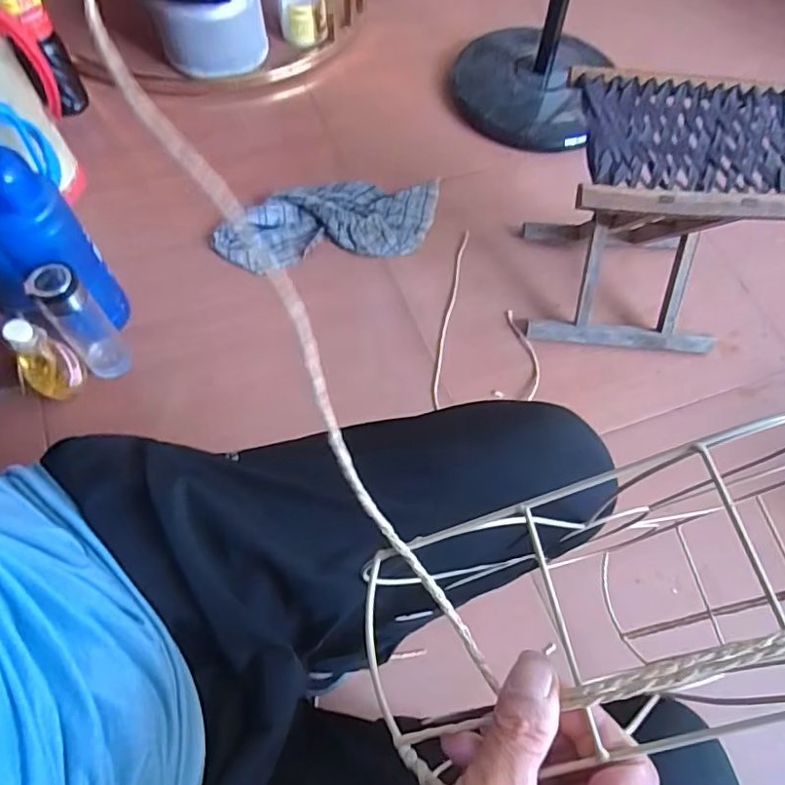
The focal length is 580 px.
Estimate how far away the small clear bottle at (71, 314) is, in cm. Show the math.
Edge pixels: (38, 267), (121, 375)
Physical size ≈ 19.9 cm
Size in the image = √((121 − 38)² + (375 − 267)²) = 136 px
Distance = focal length × physical size ÷ size in the image = 580 × 19.9 ÷ 136 = 84.9 cm
